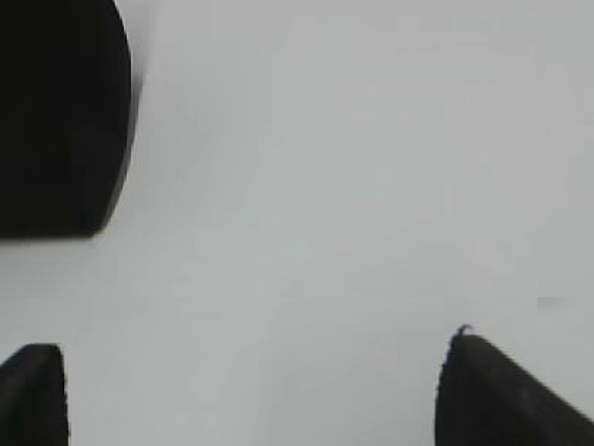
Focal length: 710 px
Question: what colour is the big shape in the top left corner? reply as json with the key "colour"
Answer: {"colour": "black"}

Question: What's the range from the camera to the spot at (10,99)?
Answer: About 36 cm.

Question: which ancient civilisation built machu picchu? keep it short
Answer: the inca

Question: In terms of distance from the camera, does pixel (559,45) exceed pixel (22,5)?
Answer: Yes.

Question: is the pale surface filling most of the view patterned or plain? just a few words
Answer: plain, no obvious pattern

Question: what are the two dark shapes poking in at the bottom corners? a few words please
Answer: probably the gripper's fingers

